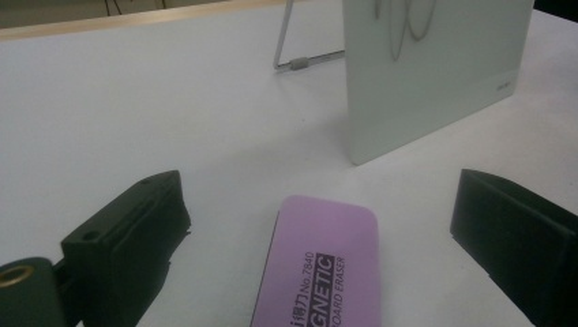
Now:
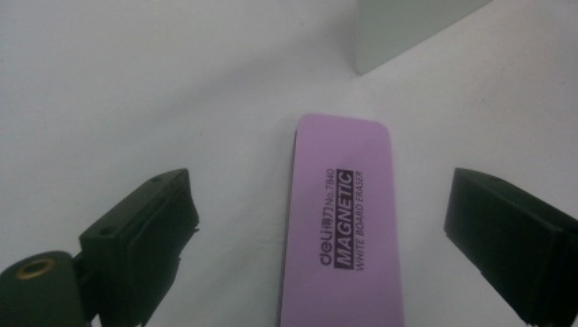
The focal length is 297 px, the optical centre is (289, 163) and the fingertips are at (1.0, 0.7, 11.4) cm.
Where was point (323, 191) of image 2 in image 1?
[299, 276]
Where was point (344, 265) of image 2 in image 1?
out of view
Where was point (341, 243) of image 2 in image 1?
out of view
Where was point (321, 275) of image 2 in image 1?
out of view
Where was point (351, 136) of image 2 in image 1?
[335, 220]
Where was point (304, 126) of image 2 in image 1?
[287, 207]
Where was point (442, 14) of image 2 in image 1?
[435, 115]
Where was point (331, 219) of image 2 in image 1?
[305, 309]
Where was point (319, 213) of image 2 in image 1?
[292, 300]
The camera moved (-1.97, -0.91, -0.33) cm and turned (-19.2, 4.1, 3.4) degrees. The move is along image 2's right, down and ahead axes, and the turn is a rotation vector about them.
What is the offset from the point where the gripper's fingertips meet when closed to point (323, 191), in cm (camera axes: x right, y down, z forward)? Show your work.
Same point in image 1: (299, 276)
Lens distortion: small
Without the rotation = (299, 276) rotated by (19.2, -4.1, -3.4) degrees = (281, 171)
Disparity in x = 281 − 323 = -42 px
Pixels from centre = 281 − 289 = -8 px
Depth = (focal length × move right − pixels from centre × move ahead) / disparity = (297 × (-1.97) − (-8) × (-0.33)) / (-42) = (-585.09 − 2.64) / (-42) = -587.73 / (-42) = 14.0 cm
Right of the camera = (x − centre x) × depth / focal length = (323 − 289) × 14.0 / 297 = 1.6 cm
Down from the camera = (y − centre y) × depth / focal length = (191 − 163) × 14.0 / 297 = 1.3 cm
Offset = (right, down, depth) − fingertips = (1.6, 1.3, 14.0) − (1.0, 0.7, 11.4) = (0.6, 0.6, 2.6) cm
Between the fingers? no
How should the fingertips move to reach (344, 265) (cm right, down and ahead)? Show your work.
Same point in image 1: out of view, so can't triangulate
Estimated depth ≈ 12.6 cm
Right of the camera = (x − centre x) × depth / focal length = (344 − 289) × 12.6 / 297 = 2.3 cm
Down from the camera = (y − centre y) × depth / focal length = (265 − 163) × 12.6 / 297 = 4.3 cm
Offset = (right, down, depth) − fingertips = (2.3, 4.3, 12.6) − (1.0, 0.7, 11.4) = (1.3, 3.6, 1.2) cm
Between the fingers? no
